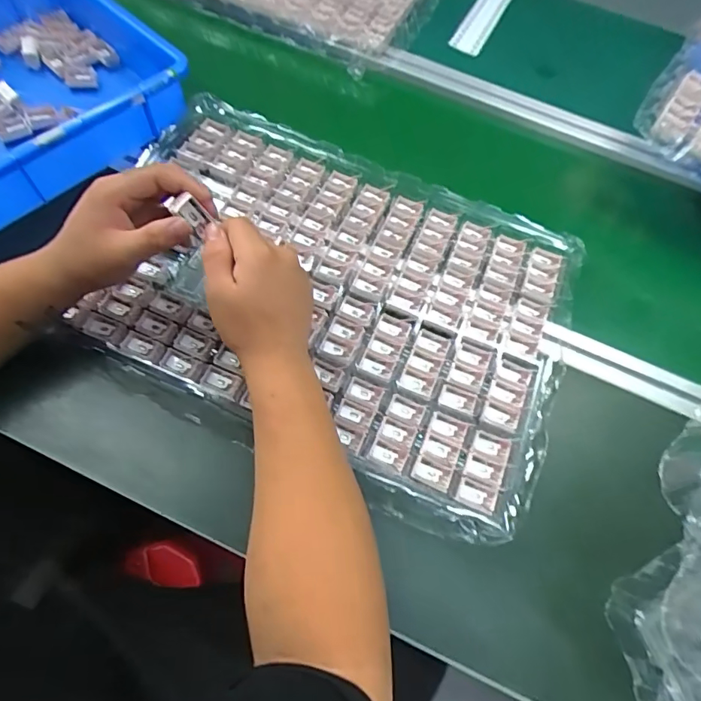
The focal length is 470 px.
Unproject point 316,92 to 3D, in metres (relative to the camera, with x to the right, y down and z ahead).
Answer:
(-0.052, -0.392, 0.719)

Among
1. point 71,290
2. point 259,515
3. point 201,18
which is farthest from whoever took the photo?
point 201,18

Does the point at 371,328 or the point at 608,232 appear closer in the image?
the point at 371,328

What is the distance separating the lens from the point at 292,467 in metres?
0.348

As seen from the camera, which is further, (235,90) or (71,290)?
(235,90)

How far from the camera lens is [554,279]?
52.0 cm

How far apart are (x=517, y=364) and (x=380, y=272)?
168mm

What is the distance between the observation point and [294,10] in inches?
26.61

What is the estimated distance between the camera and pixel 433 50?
2.296 ft

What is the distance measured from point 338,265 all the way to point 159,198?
0.630 feet

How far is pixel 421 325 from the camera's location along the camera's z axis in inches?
18.94

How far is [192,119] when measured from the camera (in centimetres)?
56.0

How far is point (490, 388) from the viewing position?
459 millimetres

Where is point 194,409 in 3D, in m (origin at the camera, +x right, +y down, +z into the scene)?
(-0.141, 0.053, 0.428)

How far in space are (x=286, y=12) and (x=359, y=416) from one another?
0.595m

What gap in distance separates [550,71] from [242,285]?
2.099ft

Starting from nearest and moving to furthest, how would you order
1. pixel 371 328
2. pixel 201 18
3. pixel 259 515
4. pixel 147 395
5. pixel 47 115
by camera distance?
pixel 259 515
pixel 147 395
pixel 371 328
pixel 47 115
pixel 201 18

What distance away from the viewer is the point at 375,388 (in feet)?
1.482

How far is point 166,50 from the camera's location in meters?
0.511

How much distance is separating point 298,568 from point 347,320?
24.0 cm

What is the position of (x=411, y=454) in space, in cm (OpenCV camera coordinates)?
(5.5, 9.5, 43.1)

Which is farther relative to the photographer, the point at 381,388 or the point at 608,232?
the point at 608,232

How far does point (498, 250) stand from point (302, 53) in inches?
15.65
